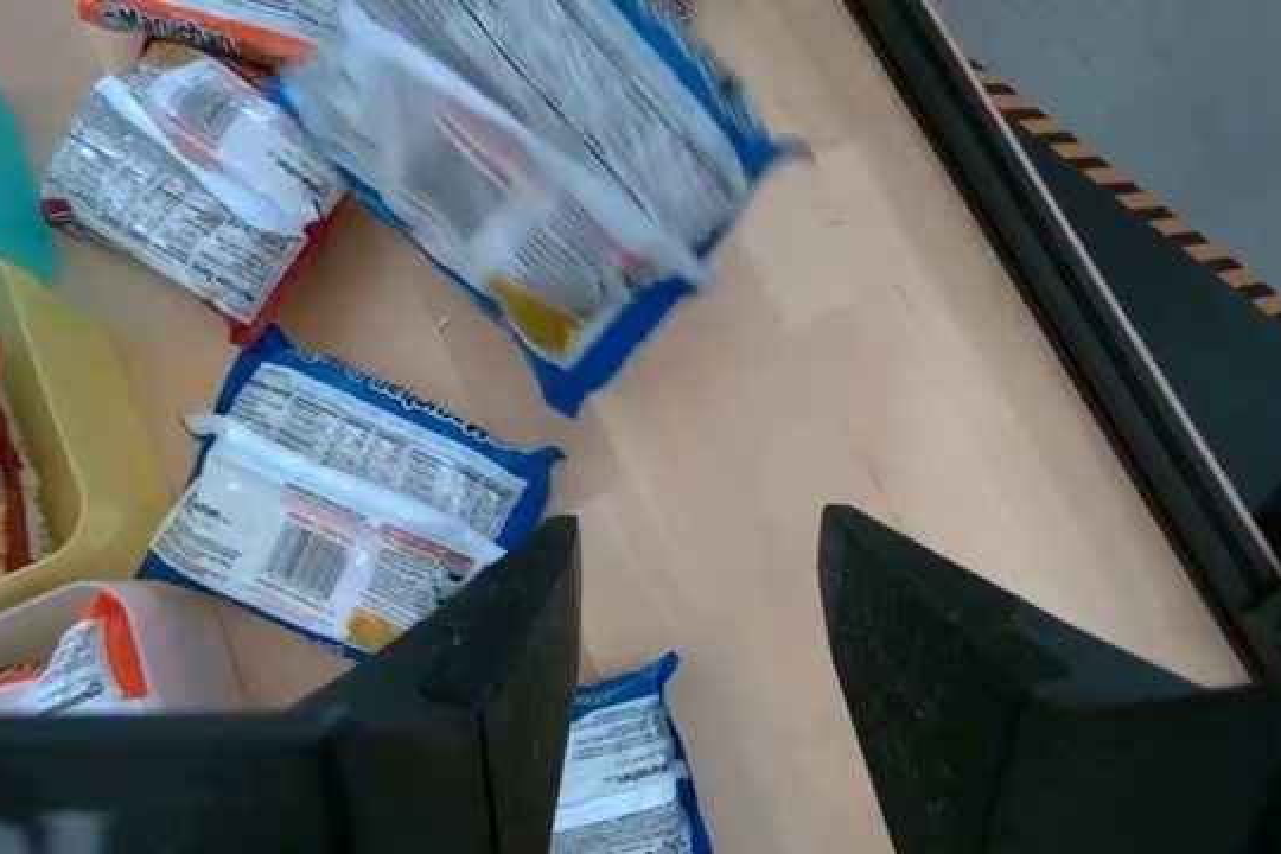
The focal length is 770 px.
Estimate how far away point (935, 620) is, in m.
0.073
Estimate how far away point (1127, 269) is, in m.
1.186
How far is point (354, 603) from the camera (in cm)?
29.6
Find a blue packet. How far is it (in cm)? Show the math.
Pixel: (314, 404)
Endpoints: (230, 368), (543, 504)
Size in the image = √((543 − 230)² + (504 − 368)²) = 341 px
Actual size ≈ 14.3 cm
Distance = focal length × actual size ÷ size in the image = 770 × 14.3 ÷ 341 = 32.3 cm
